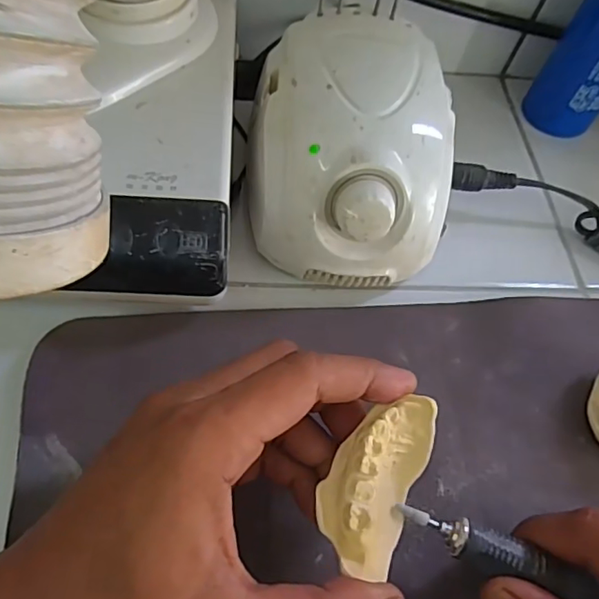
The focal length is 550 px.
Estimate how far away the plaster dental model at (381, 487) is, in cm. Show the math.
Edges: (411, 394), (346, 576)
Real size ≈ 7.5 cm
Size in the image = √((411 − 346)² + (576 − 394)²) = 193 px
Distance from the camera = focal length × real size ÷ size in the image = 550 × 7.5 ÷ 193 = 21.4 cm
